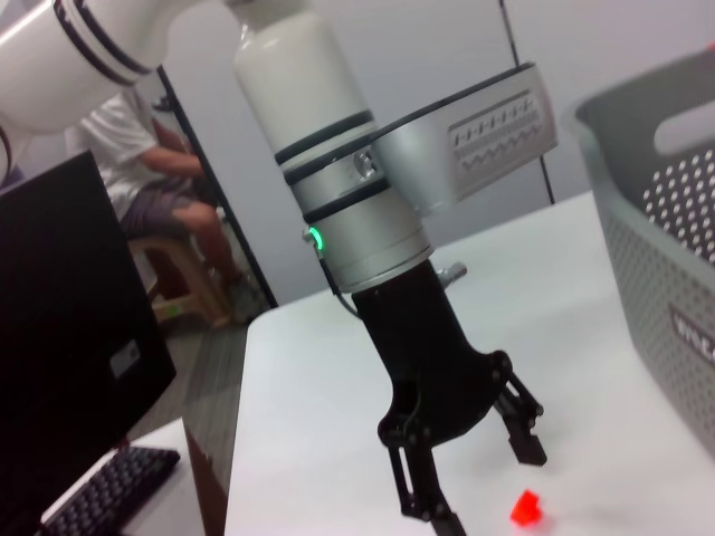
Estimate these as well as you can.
1. From the camera, how far is the keyboard located at (x=91, y=491)? Give it in centimetres. Digits only.
91.3
2. From the camera, how far is the small red block located at (x=527, y=508)? Give it in centimetres. Digits only.
40.3
3. From the camera, how far is pixel (x=286, y=29)? Give it in centimetres. Digits only.
34.6
4. From the camera, how far is pixel (x=59, y=297)? Give it in centimetres. Digits only.
79.4
5. From the camera, how far is pixel (x=593, y=152)? Give it in centimetres. Digits only.
40.0
6. From the camera, how far is pixel (x=524, y=318)? Give it in centimetres. Digits only.
59.7
7. Say the depth of pixel (x=520, y=225). Give it in centimetres. Digits only.
76.3
